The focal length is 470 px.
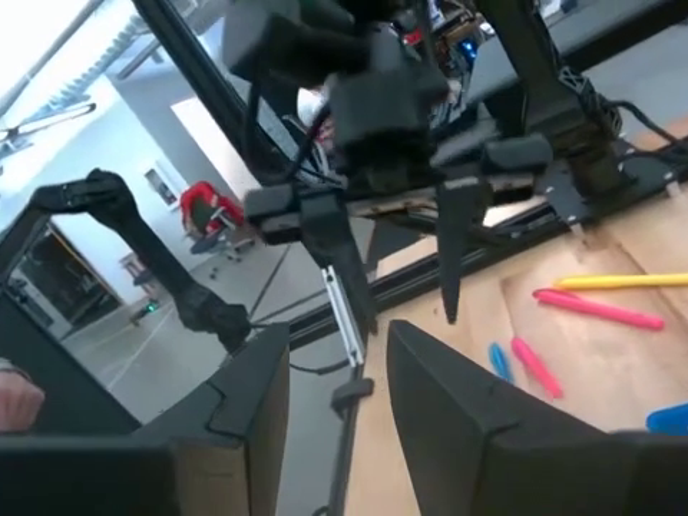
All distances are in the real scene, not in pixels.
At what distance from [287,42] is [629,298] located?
0.41 m

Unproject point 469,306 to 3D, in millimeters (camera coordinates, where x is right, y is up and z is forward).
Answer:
(159, -62, 617)

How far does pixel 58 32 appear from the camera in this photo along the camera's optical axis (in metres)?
3.83

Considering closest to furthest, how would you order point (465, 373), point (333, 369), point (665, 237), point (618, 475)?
1. point (618, 475)
2. point (465, 373)
3. point (665, 237)
4. point (333, 369)

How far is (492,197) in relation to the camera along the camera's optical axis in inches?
10.77

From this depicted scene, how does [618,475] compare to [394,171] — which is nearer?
[618,475]

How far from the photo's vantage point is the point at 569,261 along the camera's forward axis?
581mm

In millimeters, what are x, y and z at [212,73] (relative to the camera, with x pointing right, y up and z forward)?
(-168, 235, 579)

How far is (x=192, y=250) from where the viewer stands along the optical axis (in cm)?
517.4

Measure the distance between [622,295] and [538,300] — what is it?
84mm

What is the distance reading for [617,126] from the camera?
1.928 ft

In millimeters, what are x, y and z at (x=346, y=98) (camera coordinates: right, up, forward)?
(0, 86, 253)

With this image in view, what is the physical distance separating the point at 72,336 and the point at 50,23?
10.355 feet

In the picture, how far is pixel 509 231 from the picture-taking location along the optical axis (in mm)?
668

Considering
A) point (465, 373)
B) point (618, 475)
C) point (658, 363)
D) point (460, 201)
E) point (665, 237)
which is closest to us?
point (618, 475)

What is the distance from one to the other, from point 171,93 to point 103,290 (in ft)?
7.56

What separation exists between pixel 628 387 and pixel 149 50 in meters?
5.15

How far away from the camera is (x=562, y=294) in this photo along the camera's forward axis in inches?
20.72

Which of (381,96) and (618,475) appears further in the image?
(381,96)

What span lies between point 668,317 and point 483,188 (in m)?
0.29

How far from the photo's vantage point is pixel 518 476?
0.06 m

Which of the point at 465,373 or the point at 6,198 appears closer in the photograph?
the point at 465,373

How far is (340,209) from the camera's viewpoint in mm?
274
